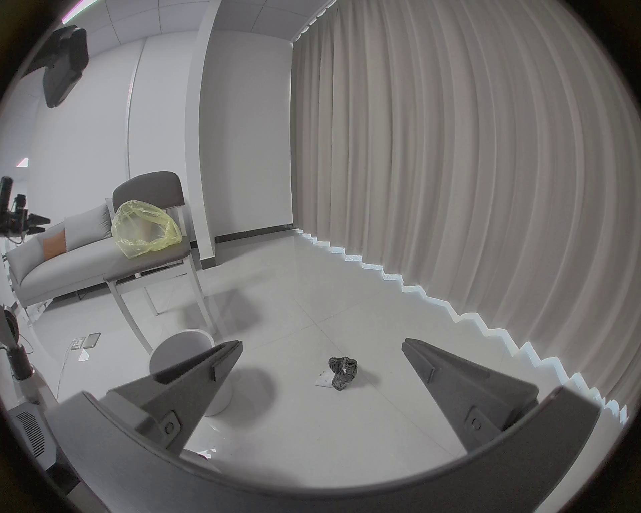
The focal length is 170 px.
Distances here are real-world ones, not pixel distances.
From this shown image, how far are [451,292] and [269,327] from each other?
1.03 m

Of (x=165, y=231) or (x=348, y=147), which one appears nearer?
(x=165, y=231)

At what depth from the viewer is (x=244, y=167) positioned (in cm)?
188.1

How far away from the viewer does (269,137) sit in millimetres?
1904

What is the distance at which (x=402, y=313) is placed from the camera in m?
0.88

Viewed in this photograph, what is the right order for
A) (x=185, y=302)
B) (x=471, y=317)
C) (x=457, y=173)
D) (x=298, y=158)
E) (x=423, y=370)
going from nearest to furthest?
(x=423, y=370) < (x=457, y=173) < (x=471, y=317) < (x=185, y=302) < (x=298, y=158)

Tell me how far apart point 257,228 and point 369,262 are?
156.8 centimetres

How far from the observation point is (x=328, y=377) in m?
0.53

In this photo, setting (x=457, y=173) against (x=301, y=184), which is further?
(x=301, y=184)

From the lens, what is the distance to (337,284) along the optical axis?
46.38 inches

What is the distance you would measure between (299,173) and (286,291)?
1.55 meters

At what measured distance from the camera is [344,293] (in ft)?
3.53

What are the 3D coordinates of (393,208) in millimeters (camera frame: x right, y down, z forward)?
(474, -317, 1049)

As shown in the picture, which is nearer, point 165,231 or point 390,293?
point 165,231

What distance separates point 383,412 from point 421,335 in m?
0.43

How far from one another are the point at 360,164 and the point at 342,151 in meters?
0.27

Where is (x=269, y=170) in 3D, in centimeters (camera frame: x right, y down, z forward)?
(-65.8, -112.9, 205.3)

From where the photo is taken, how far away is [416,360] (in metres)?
0.08

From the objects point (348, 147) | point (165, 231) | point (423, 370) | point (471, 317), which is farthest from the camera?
point (348, 147)

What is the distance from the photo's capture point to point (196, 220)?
48.42 inches

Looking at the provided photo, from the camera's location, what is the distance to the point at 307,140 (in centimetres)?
171.6

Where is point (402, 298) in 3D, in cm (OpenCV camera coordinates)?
(51.5, 25.4, 101.4)

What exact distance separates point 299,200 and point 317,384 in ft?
6.67
